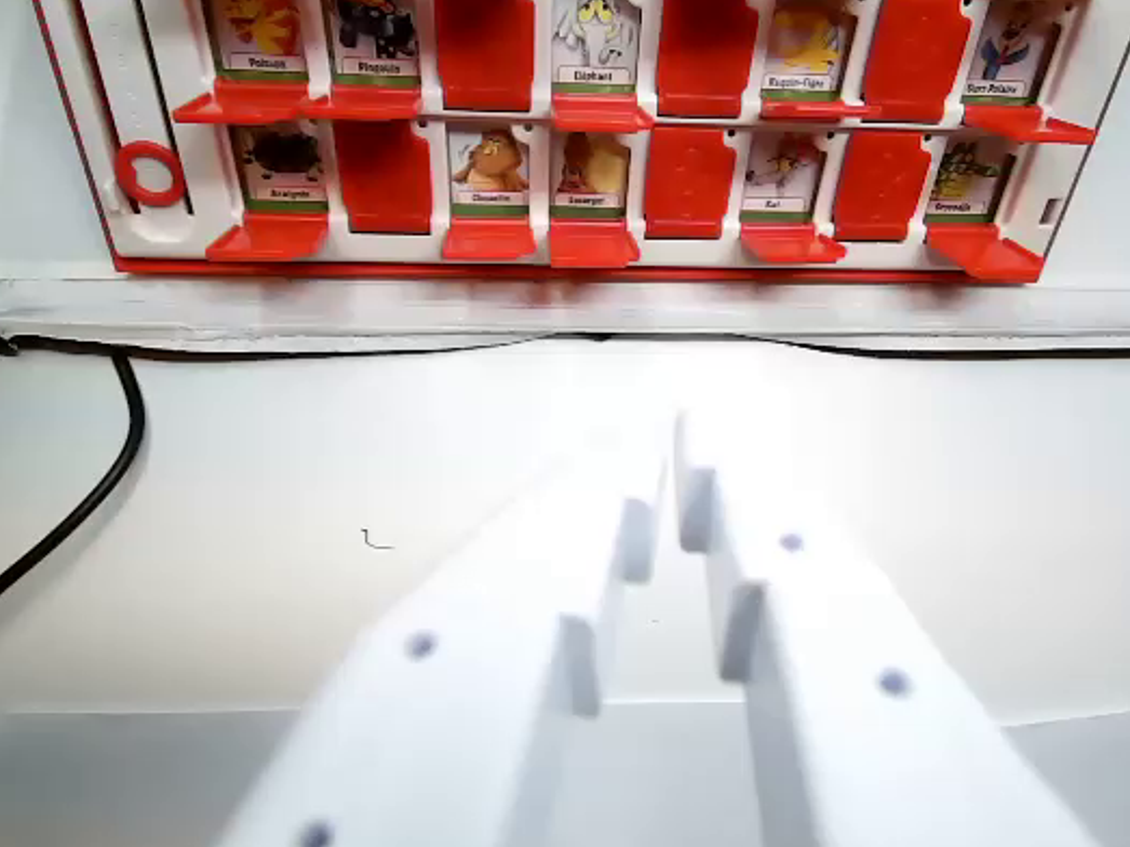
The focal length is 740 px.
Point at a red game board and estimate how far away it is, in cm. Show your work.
Location: (610, 264)
Edge pixels: (61, 75), (1115, 75)
Span in the image = 1115 − 61 = 1054 px
Actual span ≈ 31.8 cm
Distance from the camera = focal length × actual span ÷ span in the image = 740 × 31.8 ÷ 1054 = 22.3 cm
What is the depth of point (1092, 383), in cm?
28.9
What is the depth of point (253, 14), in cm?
21.7
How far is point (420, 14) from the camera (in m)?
0.219
